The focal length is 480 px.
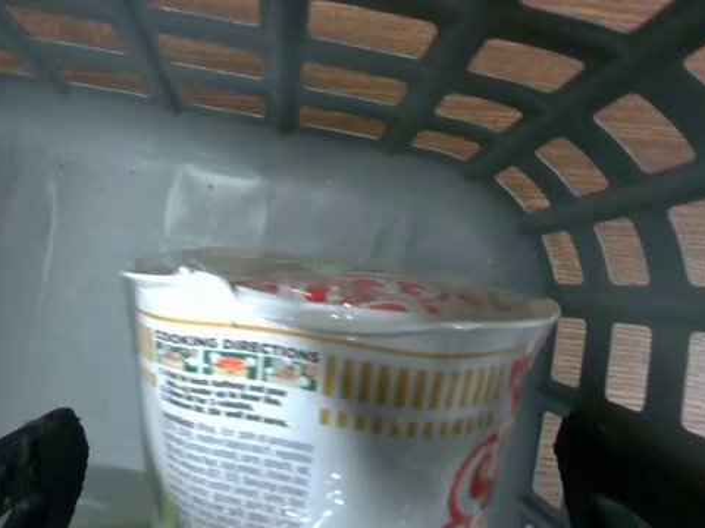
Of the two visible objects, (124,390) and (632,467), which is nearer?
(632,467)

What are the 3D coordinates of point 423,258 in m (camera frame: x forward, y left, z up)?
(0.169, -0.025, 0.002)

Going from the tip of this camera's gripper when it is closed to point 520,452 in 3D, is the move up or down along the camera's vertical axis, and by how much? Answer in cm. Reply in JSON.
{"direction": "down", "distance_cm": 2.9}

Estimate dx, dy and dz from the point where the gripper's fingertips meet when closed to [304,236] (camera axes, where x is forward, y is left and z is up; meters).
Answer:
(0.072, 0.010, 0.043)

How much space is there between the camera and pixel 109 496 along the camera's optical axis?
0.162 m

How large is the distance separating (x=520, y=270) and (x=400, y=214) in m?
0.045

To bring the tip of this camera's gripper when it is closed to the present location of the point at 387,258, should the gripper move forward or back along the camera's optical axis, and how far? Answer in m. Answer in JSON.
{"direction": "forward", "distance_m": 0.073}

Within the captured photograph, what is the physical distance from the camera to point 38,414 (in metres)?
0.159

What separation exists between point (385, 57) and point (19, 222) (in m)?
0.137

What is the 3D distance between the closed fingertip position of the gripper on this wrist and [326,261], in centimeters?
7.8

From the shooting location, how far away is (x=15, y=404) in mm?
158

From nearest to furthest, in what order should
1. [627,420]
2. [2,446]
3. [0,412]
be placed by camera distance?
[2,446], [627,420], [0,412]

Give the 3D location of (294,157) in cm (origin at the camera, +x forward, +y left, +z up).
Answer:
(16.4, 2.0, 3.7)

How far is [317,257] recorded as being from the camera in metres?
0.165

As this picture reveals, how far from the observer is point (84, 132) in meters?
0.160

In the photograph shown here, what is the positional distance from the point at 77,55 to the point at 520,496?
7.62 inches

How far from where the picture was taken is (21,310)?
158 mm

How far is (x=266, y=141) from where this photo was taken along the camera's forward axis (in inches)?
6.43

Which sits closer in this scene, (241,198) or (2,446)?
(2,446)

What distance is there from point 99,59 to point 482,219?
0.129 meters

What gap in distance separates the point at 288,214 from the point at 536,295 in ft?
0.292

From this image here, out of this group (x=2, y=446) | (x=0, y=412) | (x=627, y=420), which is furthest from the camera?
(x=0, y=412)

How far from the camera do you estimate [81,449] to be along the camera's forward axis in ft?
0.302

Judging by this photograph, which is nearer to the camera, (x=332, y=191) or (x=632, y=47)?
(x=632, y=47)

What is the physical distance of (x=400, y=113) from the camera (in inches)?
5.34

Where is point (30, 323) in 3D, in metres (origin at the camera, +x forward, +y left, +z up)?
(0.159, 0.112, -0.021)

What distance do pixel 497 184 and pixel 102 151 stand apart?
0.136 m
